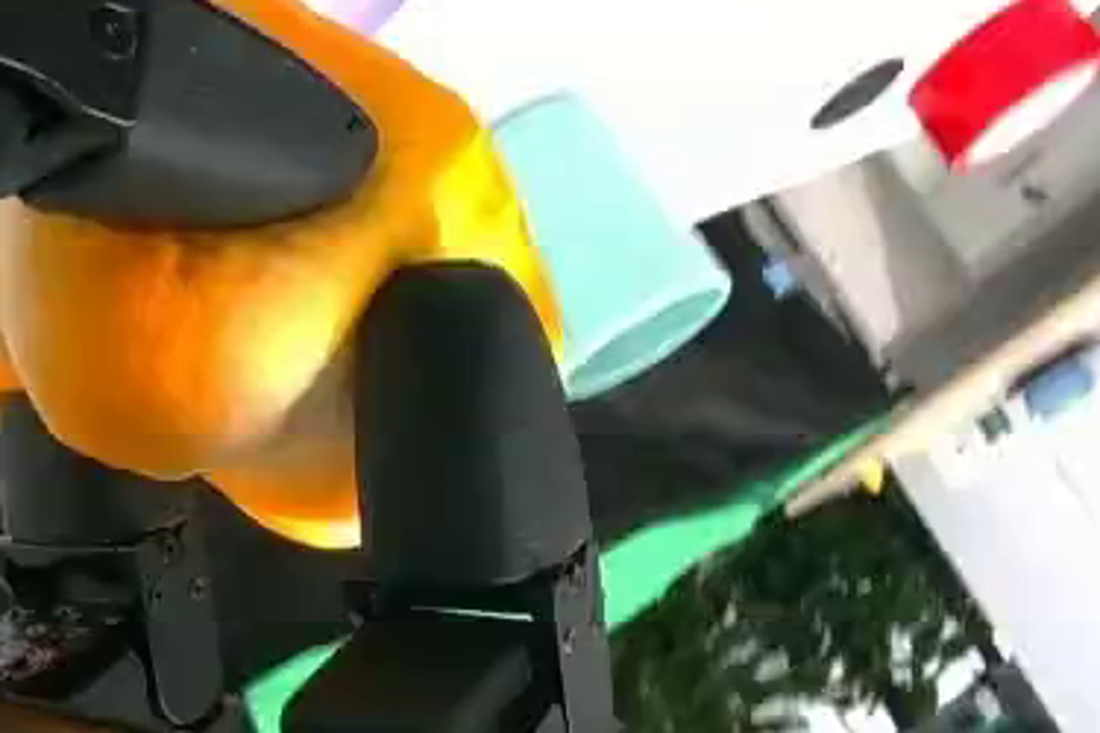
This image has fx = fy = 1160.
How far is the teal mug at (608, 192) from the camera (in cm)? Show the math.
Real size ≈ 10.6 cm
Edges: (582, 98), (657, 363)
Size in pixels = √((657 - 582)² + (363 - 98)²) = 275 px
Distance = focal length × real size / size in pixels = 1160 × 10.6 / 275 = 44.7 cm
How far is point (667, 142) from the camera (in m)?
0.532
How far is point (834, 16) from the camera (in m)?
0.497
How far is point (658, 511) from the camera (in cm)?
99.6
